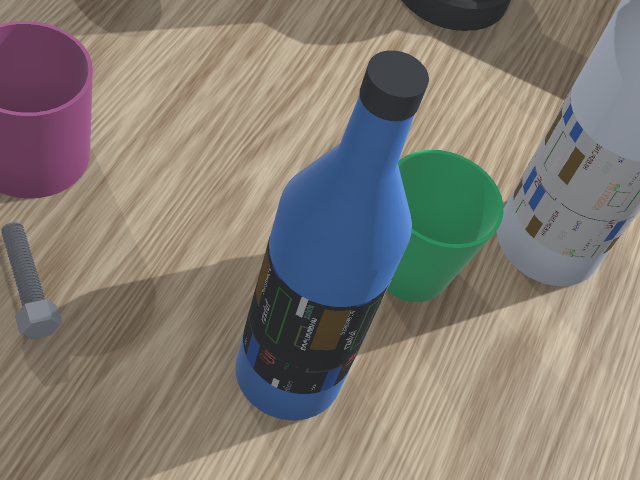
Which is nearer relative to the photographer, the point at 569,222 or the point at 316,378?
the point at 316,378

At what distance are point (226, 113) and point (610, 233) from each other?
31.8 centimetres

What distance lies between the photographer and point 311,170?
57.1cm

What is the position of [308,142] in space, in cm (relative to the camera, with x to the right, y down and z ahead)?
(-0.9, -7.9, 86.6)

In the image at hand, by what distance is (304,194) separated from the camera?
0.568m

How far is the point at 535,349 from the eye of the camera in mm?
794

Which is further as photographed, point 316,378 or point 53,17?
point 53,17

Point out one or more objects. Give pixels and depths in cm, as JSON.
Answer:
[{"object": "bolt", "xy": [31, 294], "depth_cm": 71.6}, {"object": "cup", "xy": [444, 216], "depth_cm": 80.1}]

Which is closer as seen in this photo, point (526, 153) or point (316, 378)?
point (316, 378)

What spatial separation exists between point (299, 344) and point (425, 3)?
1.433 feet

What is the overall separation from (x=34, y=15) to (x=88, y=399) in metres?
0.357

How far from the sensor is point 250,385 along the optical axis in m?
0.709

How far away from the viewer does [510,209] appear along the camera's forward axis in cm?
82.4

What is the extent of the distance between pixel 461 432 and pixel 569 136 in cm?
21.8

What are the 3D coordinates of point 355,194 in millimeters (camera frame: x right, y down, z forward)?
(18, -23, 547)

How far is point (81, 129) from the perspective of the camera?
0.756 meters

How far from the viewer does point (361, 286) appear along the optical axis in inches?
23.10

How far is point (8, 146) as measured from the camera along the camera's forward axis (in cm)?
73.4
